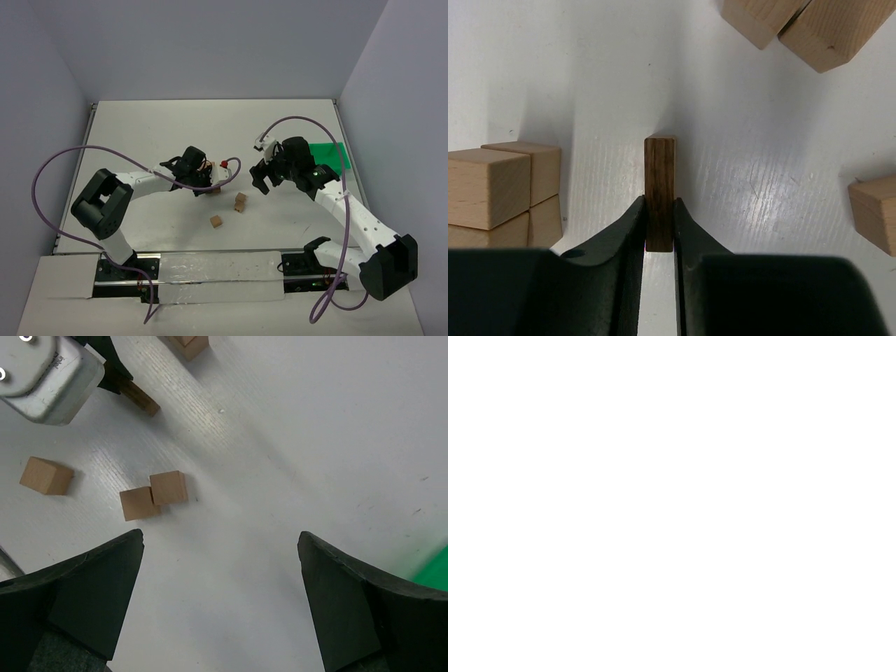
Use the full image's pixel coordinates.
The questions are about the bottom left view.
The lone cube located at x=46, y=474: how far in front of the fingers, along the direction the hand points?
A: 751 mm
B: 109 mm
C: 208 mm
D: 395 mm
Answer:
B
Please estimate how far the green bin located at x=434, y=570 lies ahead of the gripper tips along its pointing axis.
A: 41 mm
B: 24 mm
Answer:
A
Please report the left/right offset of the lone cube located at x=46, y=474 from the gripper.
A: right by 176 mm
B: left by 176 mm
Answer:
B
